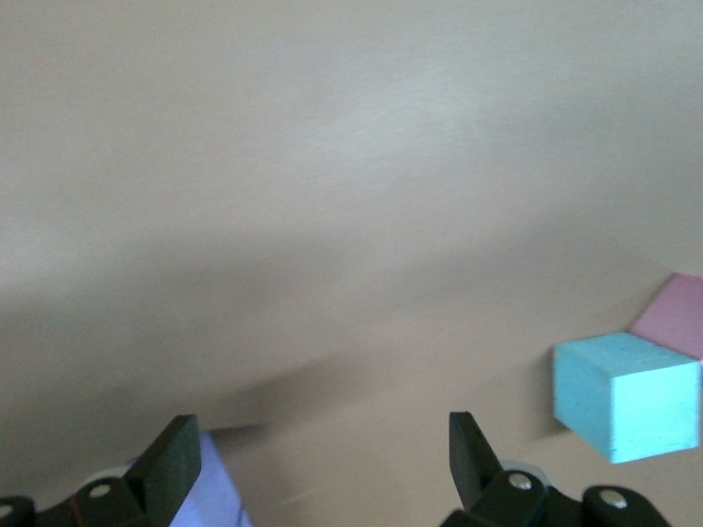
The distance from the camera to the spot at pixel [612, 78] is 11.2 inches.
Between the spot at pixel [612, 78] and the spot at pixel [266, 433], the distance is 13.2 inches.
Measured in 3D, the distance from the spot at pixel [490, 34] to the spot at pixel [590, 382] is 9.3 inches.
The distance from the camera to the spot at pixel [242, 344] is 10.9 inches.
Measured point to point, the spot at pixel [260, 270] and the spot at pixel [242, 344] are 2.0 inches apart.
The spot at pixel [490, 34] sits 10.6 inches from the camera.
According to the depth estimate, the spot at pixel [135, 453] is 10.9 inches from the camera.
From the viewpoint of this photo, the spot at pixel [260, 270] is 10.7 inches away.
